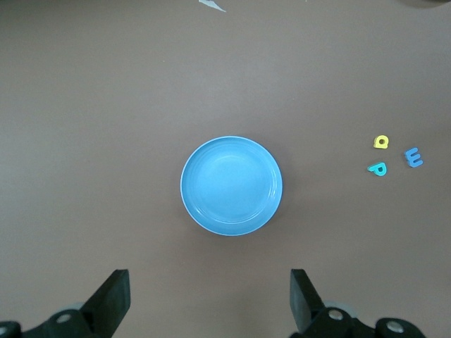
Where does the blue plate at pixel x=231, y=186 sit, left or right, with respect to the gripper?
right
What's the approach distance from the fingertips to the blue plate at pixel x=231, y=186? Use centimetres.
38.6
